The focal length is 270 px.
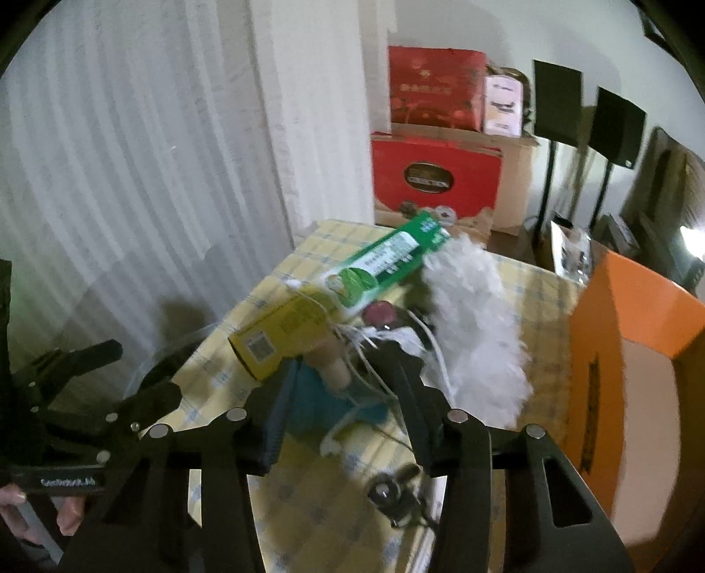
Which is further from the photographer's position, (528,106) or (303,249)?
(528,106)

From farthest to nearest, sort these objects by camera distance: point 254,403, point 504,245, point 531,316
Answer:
point 504,245 > point 531,316 > point 254,403

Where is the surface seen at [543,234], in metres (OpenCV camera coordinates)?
(0.683, -0.201, 0.739)

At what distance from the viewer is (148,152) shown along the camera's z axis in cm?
26.0

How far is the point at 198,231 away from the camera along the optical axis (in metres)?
0.391

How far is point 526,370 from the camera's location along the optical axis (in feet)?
0.655

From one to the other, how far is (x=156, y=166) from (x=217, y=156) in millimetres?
94

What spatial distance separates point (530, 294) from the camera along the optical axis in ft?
0.852

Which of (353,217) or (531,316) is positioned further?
(353,217)

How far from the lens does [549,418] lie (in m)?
0.162

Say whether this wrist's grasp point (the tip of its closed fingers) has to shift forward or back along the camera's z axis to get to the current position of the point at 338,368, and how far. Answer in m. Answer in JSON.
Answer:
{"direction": "forward", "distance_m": 0.032}

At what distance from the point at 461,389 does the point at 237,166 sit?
38.6cm

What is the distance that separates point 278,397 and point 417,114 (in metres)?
0.657

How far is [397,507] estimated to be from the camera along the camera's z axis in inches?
5.19

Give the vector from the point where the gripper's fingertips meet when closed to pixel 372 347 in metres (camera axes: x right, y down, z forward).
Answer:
(0.018, 0.001, 0.054)

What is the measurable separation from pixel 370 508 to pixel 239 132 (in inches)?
17.21

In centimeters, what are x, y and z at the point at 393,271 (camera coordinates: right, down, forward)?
(4.1, -1.9, 23.2)

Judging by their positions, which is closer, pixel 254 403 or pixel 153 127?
pixel 254 403

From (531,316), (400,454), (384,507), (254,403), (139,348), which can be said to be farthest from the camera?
(139,348)

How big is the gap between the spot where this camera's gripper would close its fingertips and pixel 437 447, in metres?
0.069

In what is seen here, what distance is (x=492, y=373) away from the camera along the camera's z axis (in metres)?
0.139

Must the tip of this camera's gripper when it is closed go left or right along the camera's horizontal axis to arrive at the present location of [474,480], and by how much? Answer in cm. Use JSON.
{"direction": "right", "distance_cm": 2.9}

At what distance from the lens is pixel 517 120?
0.457 metres

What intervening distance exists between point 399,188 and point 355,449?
1.875 feet

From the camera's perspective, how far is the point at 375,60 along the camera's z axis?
448 mm

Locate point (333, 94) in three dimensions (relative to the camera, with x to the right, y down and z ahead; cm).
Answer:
(-1.9, -32.0, 35.2)

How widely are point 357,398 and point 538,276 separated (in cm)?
27.2
